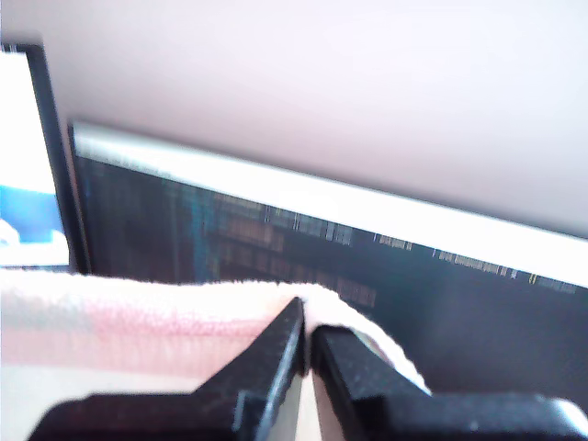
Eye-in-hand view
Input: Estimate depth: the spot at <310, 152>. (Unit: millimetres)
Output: 398 millimetres
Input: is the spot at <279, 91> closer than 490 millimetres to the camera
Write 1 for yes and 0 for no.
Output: 1
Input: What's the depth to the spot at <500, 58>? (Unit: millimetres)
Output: 321 millimetres
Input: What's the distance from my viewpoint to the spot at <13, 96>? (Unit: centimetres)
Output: 36.5 centimetres
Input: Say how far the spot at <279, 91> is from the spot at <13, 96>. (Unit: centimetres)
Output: 23.4 centimetres
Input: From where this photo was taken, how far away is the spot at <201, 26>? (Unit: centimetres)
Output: 38.8 centimetres
